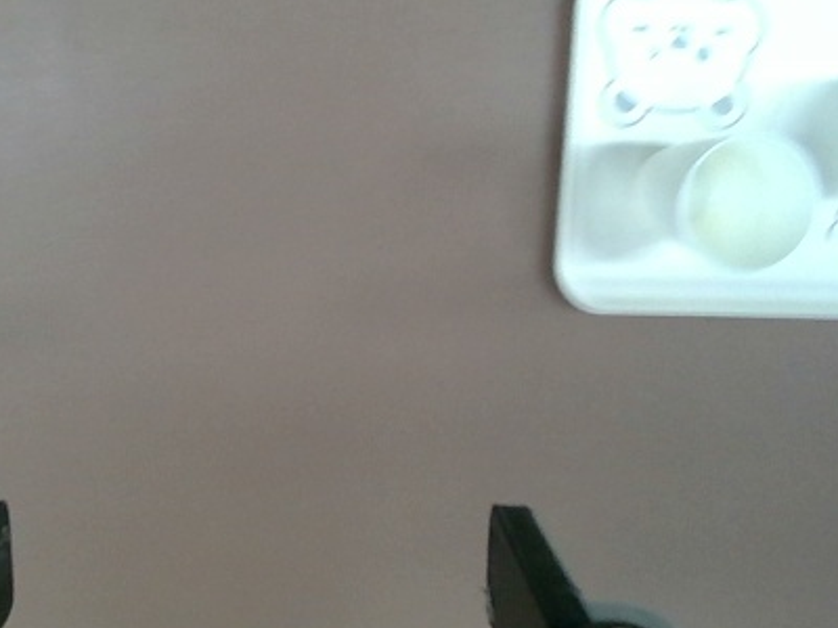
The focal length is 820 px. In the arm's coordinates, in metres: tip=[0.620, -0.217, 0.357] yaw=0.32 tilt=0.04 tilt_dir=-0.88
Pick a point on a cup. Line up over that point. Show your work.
Cup: pixel (738, 199)
Where the gripper would land: (275, 267)
Gap right in the image ≈ 0.272 m
Gap up in the image ≈ 0.041 m
Image right, in the arm's axes = (cos(yaw), sin(yaw)) = (cos(0.32), sin(0.32)) = (0.949, 0.315)
Image up, in the arm's axes = (-sin(yaw), cos(yaw)) = (-0.315, 0.949)
Move = gap right × image right + gap up × image up = 0.272 × (0.949, 0.315) + 0.041 × (-0.315, 0.949) = (0.245, 0.125) m
Goal = tip + move = (0.620, -0.217) + (0.245, 0.125) = (0.865, -0.092) m
Length of the move = √(0.245² + 0.125²) = 0.275 m
Lined up to begin with (within 0.02 m)? 0.275 ≥ 0.02, so no
